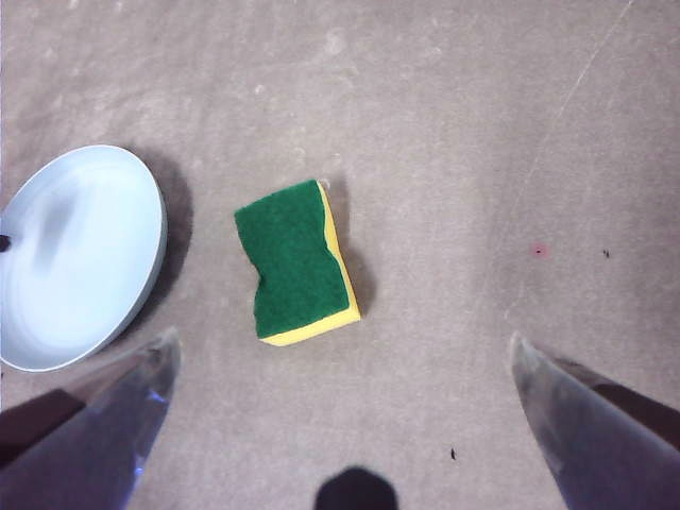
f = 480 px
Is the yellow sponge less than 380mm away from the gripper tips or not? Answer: yep
